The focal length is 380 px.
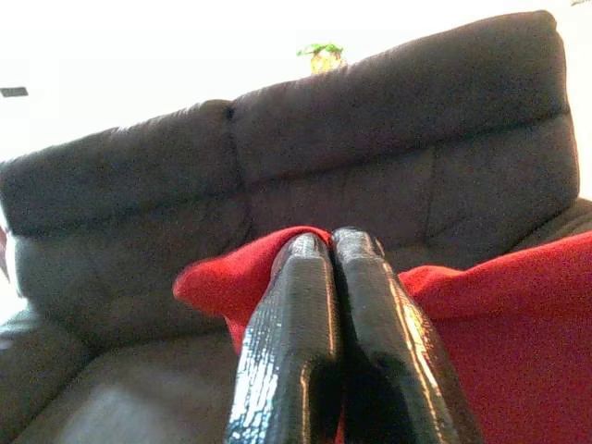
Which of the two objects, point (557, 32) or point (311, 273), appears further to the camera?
point (557, 32)

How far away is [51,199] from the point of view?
32.81 inches

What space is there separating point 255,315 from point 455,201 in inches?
26.73

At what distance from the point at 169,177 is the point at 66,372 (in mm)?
466

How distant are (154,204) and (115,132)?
0.18m

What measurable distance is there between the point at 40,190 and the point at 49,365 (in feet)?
1.24

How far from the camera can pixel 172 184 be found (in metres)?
0.79

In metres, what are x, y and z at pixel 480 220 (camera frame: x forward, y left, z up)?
(0.669, -0.324, 0.000)

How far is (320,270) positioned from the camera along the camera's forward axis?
0.231ft

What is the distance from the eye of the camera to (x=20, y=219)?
0.86 m

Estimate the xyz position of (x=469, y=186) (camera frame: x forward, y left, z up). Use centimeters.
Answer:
(67.3, -30.6, 6.2)

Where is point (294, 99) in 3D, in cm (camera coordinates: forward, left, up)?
(72.9, 0.8, 23.5)

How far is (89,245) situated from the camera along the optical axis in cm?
83.5

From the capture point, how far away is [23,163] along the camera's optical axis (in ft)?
2.73

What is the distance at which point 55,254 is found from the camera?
85.3cm

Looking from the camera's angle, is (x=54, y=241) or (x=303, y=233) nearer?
(x=303, y=233)

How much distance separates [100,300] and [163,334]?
0.17 meters

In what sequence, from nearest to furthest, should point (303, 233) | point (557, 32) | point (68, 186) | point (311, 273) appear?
point (311, 273) → point (303, 233) → point (557, 32) → point (68, 186)

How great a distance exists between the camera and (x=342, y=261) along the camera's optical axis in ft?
0.25

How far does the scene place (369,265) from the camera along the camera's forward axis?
0.07 m

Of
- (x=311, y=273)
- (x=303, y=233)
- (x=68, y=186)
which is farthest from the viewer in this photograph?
(x=68, y=186)

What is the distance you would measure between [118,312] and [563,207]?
910 millimetres

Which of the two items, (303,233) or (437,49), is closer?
(303,233)
